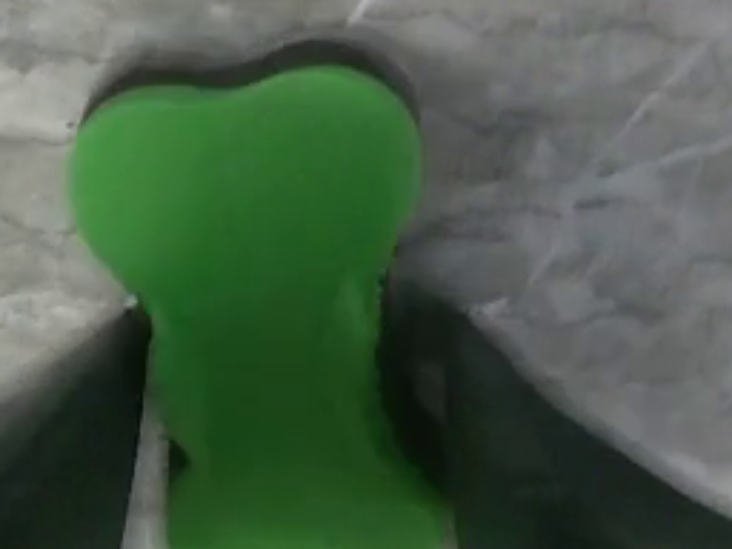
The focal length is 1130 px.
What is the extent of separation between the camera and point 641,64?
0.425 ft

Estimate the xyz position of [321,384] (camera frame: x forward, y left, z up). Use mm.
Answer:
(140, 6, -13)

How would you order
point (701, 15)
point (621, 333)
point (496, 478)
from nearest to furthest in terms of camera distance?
point (496, 478), point (701, 15), point (621, 333)

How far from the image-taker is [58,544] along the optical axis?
110 mm

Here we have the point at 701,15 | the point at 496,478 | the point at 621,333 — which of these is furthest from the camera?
the point at 621,333

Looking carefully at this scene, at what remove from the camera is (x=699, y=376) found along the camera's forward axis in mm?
155

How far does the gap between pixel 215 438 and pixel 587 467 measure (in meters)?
0.063

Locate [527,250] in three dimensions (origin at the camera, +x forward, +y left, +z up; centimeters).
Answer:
(14.4, -2.0, 0.3)

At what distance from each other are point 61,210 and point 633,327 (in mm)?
76

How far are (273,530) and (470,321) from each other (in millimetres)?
39

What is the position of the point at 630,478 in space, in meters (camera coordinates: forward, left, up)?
(0.092, -0.021, -0.016)

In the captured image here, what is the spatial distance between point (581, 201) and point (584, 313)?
0.017m

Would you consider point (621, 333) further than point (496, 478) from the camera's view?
Yes

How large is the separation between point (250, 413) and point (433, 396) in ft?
0.089

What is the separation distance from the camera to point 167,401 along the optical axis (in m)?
0.145

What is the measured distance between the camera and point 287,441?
0.144m

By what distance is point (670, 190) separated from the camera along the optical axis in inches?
5.47

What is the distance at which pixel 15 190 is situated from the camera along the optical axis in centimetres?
13.8

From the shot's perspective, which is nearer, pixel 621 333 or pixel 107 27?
pixel 107 27

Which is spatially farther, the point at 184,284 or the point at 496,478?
the point at 184,284

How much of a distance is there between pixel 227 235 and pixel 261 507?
40mm

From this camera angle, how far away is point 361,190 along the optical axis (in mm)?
128

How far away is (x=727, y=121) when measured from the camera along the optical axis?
13.4 centimetres
